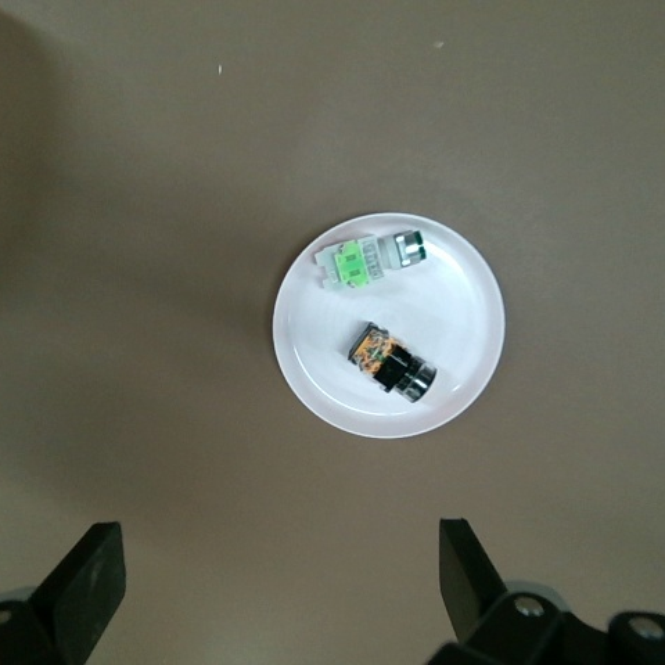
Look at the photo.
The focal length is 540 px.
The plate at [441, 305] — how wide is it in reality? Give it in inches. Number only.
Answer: 7.3
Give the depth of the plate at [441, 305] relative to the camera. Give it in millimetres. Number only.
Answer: 437
